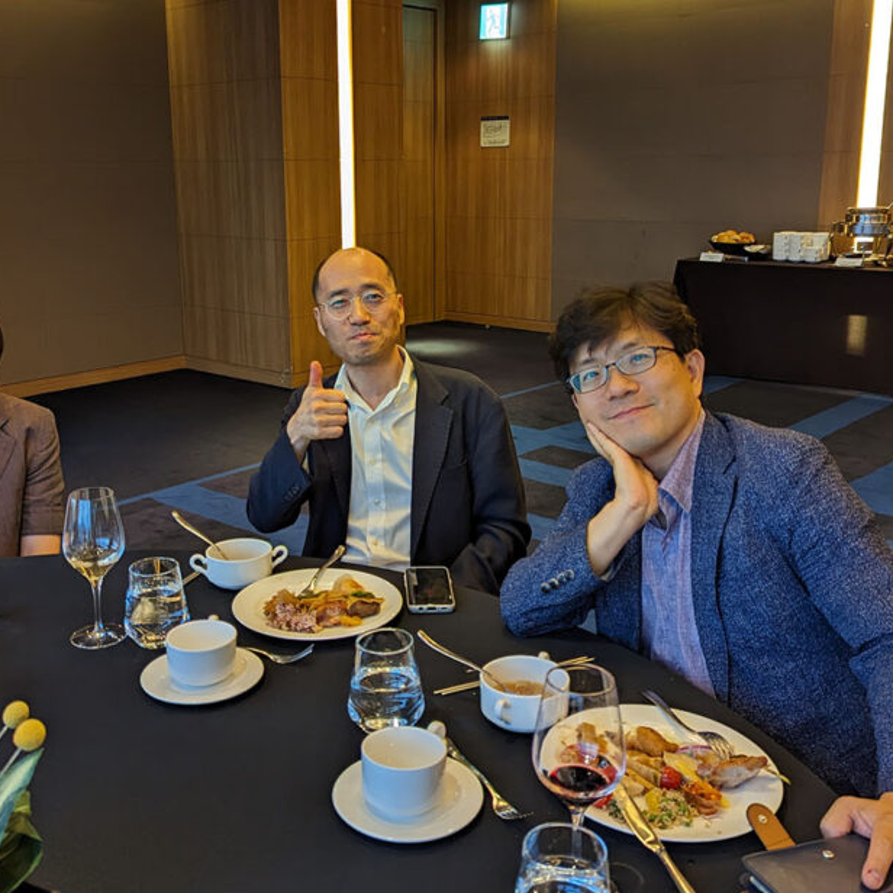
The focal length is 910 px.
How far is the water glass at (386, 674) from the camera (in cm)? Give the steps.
Endpoints: (385, 628), (385, 728)
Actual size ≈ 13.6 cm
Size in pixels = 728 - 628 = 100 px
Depth = focal length * actual size / size in pixels = 910 * 13.6 / 100 = 123.8 cm
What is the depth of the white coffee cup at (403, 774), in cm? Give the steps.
Endpoints: (403, 726), (403, 821)
Actual size ≈ 11.0 cm
Size in pixels = 821 - 726 = 95 px
Depth = focal length * actual size / size in pixels = 910 * 11.0 / 95 = 105.4 cm
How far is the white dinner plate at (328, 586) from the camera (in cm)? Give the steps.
Endpoints: (231, 604), (403, 604)
Actual size ≈ 30.6 cm
Size in pixels = 403 - 231 = 172 px
Depth = focal length * actual size / size in pixels = 910 * 30.6 / 172 = 161.9 cm
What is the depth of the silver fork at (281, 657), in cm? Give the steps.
Endpoints: (242, 648), (313, 646)
Actual size ≈ 11.4 cm
Size in pixels = sqrt((313 - 242)^2 + (648 - 646)^2) = 71 px
Depth = focal length * actual size / size in pixels = 910 * 11.4 / 71 = 146.1 cm
